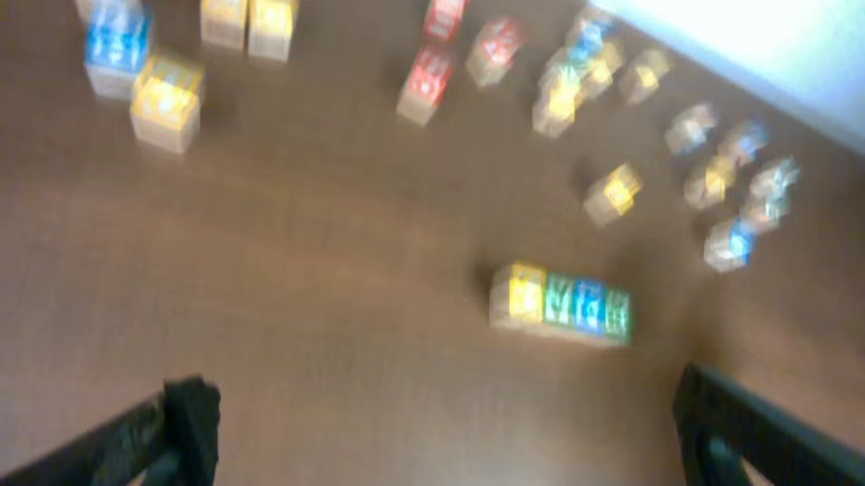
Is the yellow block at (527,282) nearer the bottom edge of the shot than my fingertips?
No.
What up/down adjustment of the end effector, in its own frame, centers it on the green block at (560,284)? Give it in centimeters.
In the gripper frame, the vertical correction needed to align with the green block at (560,284) is 10.9cm down.
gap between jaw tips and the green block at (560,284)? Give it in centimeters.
The gap is 27.0cm.
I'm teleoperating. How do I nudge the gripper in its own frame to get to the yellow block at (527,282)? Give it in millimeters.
Go 72mm to the right, 102mm down and 218mm forward.
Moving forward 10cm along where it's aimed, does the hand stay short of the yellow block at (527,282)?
yes
